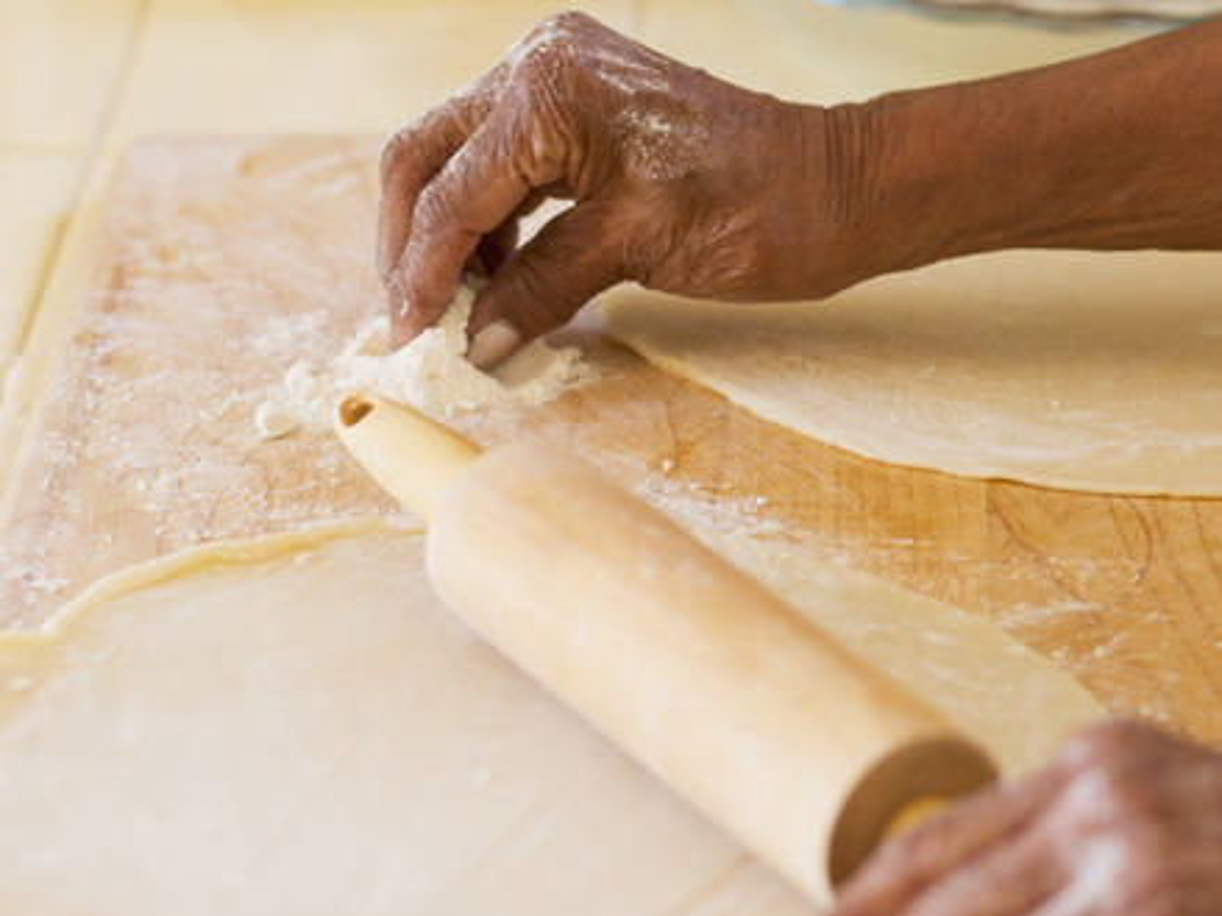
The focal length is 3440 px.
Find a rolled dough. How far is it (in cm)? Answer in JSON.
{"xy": [371, 845], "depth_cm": 81.8}
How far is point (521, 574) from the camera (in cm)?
84.0
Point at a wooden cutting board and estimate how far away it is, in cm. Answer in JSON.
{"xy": [1073, 572], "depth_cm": 92.6}
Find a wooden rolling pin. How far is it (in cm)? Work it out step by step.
Pixel: (669, 644)
Endpoints: (340, 410), (908, 817)
Apparent size = sqrt((908 - 340)^2 + (817 - 410)^2) = 699 px
Real size: about 16.5 cm
Depth = focal length * real size / apparent size = 3440 * 16.5 / 699 = 81.2 cm
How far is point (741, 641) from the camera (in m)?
0.80
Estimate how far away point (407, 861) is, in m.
0.81
